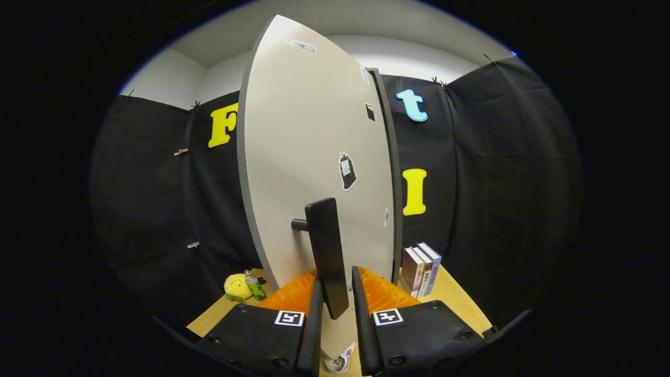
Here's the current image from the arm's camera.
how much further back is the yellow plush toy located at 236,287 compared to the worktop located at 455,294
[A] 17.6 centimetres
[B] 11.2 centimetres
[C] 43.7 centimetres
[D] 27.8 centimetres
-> B
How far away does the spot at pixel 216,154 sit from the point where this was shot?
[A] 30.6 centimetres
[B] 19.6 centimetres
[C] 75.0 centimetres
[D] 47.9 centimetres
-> C
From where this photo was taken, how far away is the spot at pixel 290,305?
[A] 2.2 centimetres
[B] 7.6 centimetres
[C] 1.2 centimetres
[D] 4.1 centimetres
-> B
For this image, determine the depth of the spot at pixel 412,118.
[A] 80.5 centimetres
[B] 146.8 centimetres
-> A
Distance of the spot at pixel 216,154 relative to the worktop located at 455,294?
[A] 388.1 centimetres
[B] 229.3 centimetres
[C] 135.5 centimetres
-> C
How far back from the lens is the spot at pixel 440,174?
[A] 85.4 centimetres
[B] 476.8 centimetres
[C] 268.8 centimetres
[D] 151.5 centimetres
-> A
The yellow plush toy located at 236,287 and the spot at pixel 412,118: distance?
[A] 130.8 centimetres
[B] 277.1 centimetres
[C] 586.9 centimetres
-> A
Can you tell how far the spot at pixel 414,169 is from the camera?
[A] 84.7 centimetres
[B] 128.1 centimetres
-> A
